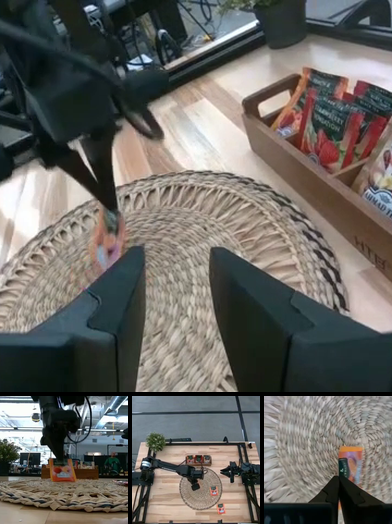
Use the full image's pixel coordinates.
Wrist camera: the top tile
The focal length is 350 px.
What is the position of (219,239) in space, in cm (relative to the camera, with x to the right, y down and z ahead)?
(2.0, 3.9, 33.0)

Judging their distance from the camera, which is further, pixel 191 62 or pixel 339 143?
pixel 191 62

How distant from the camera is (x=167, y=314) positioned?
0.923 ft

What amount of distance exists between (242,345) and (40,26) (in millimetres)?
242

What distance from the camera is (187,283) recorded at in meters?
0.300

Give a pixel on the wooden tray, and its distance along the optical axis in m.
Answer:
[360,235], 0.265 m

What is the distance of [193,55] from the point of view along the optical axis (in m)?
0.742

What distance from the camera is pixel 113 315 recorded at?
0.208 ft

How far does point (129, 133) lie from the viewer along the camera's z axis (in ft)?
1.962

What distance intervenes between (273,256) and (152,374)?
13.0 centimetres

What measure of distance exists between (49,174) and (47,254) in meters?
0.219

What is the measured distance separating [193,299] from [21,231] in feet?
0.980

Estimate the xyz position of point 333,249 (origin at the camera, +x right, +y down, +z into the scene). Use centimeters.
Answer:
(10.3, 4.1, 28.5)

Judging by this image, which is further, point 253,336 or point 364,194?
point 364,194

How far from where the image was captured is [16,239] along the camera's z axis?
1.476 ft

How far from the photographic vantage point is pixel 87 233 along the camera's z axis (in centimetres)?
40.6

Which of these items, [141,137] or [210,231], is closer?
[210,231]

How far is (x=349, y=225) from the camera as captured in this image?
0.911 feet
